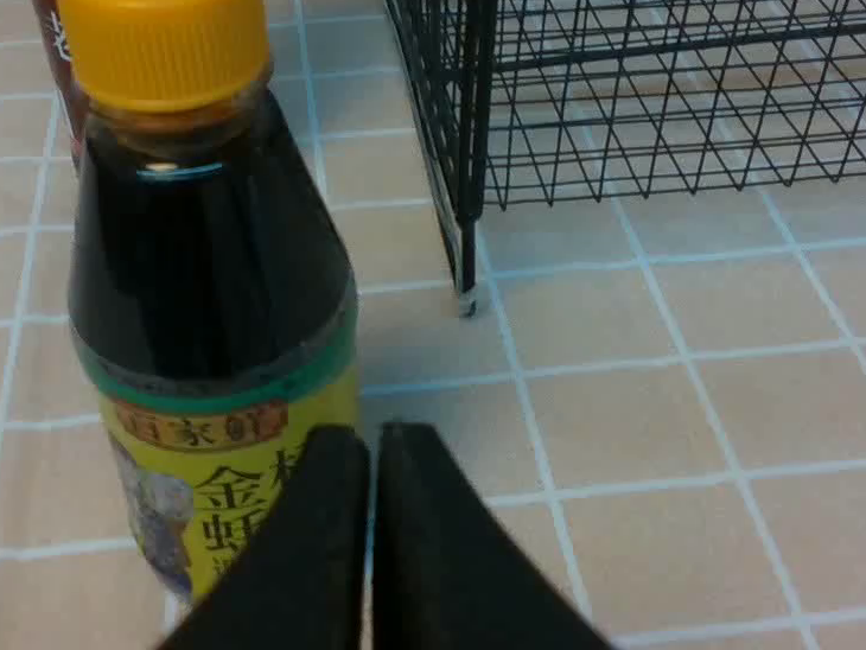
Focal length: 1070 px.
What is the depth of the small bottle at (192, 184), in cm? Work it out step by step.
Actual span ≈ 3.9 cm
Endpoints: (77, 212), (302, 158)
Span in the image = √((302 - 77)² + (212 - 158)²) = 231 px
Distance from the camera = focal length × actual span / span in the image = 1070 × 3.9 / 231 = 18.1 cm
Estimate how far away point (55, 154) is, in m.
0.387
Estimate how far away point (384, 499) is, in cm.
10.1
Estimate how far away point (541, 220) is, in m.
0.358
